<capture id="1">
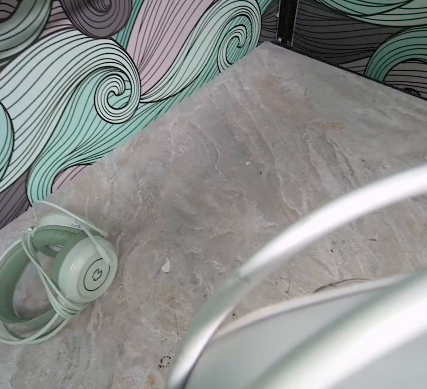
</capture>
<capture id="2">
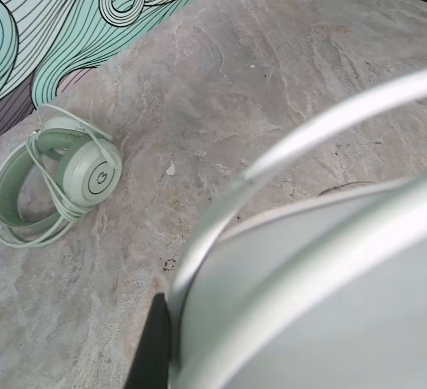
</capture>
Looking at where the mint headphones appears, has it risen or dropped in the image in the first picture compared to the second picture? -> Dropped
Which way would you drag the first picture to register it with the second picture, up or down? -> Up
